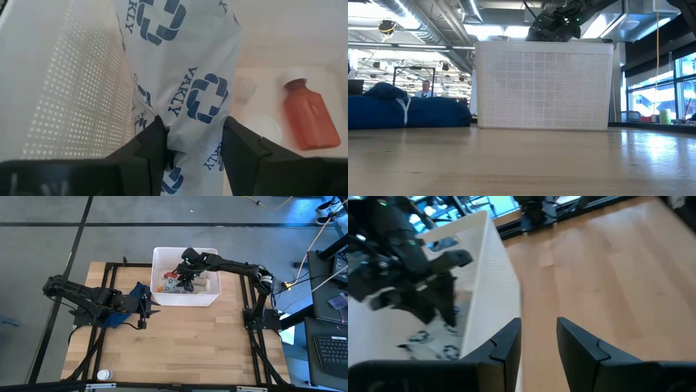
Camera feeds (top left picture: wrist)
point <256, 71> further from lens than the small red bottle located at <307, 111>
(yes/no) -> yes
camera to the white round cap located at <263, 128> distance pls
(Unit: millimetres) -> 237
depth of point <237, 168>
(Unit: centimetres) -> 7.4
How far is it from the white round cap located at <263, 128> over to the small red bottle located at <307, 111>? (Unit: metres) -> 0.061
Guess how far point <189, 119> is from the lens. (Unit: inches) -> 3.4
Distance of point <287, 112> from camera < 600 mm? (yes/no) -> yes
